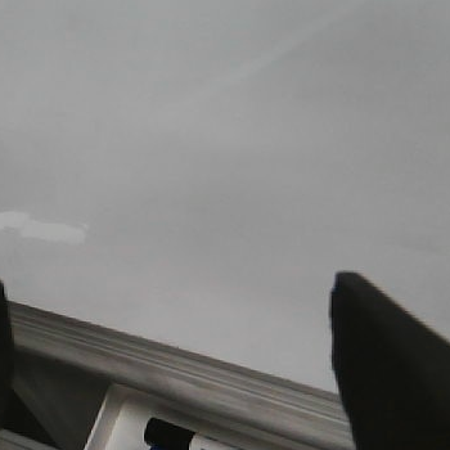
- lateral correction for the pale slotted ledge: right
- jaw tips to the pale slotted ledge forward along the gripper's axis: 0.09 metres
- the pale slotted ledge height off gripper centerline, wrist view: down 0.11 metres
